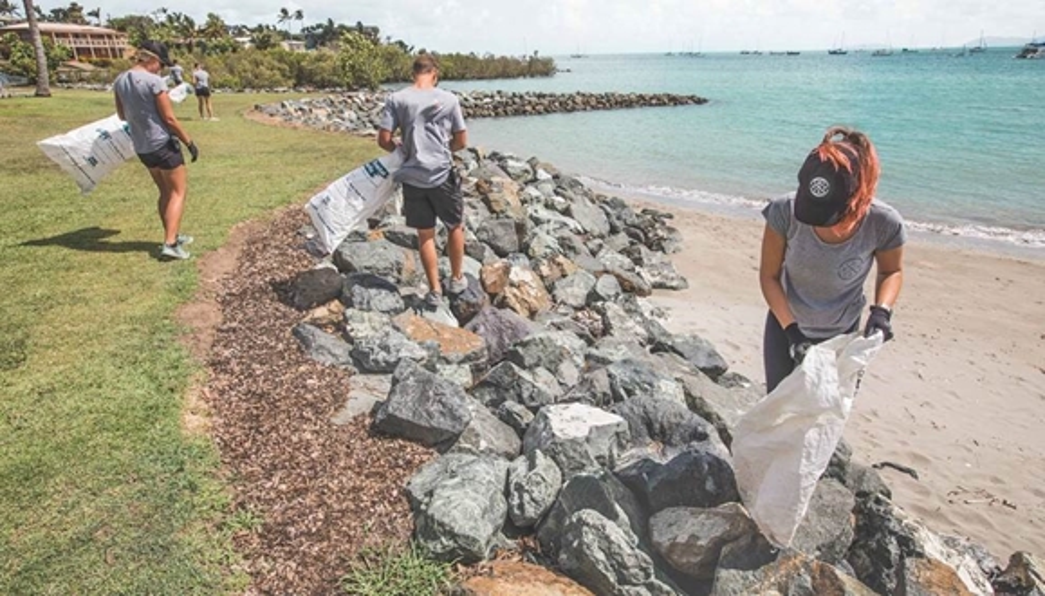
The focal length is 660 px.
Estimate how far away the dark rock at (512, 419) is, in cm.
446.7
